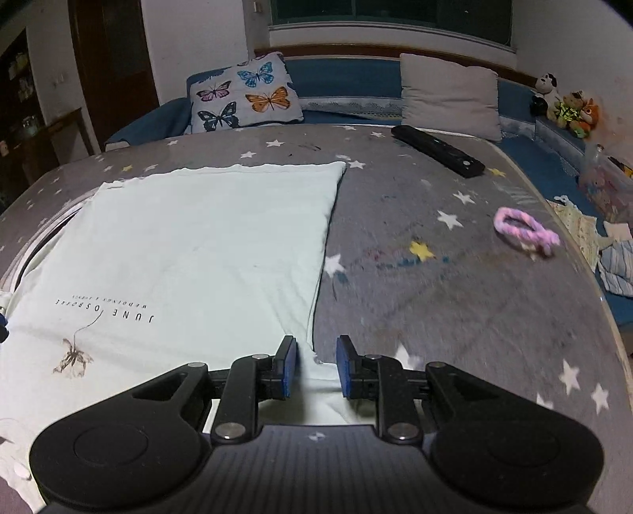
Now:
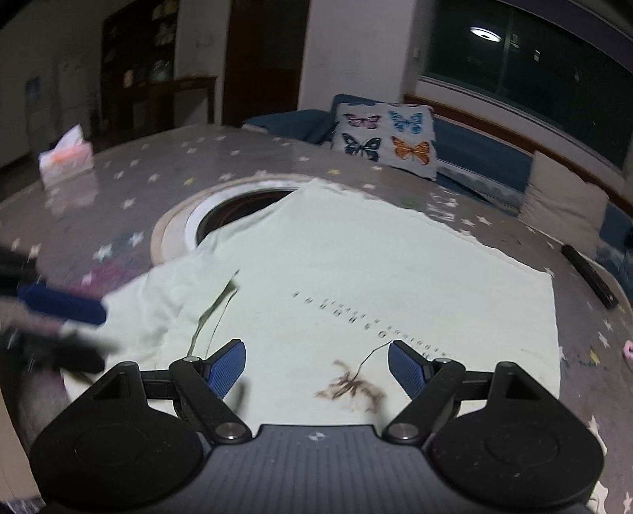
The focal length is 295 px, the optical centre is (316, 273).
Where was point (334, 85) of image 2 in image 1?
[186, 69]
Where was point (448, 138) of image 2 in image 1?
[309, 74]
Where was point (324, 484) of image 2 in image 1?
on the gripper
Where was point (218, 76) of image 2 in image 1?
[82, 106]
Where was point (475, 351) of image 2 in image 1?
[175, 304]
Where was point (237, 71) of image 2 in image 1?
[97, 93]
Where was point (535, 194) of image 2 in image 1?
[413, 95]
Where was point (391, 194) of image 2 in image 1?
[170, 164]
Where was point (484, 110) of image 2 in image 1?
[343, 35]
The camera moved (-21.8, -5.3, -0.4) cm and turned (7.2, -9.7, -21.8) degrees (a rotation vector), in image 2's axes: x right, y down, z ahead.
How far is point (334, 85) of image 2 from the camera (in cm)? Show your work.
In image 1: (186, 69)
Lens distortion: too large to triangulate
Depth by eye ≈ 185.9 cm
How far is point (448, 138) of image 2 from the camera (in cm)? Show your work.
In image 1: (309, 74)
Lens distortion: too large to triangulate
Depth by eye ≈ 154.7 cm
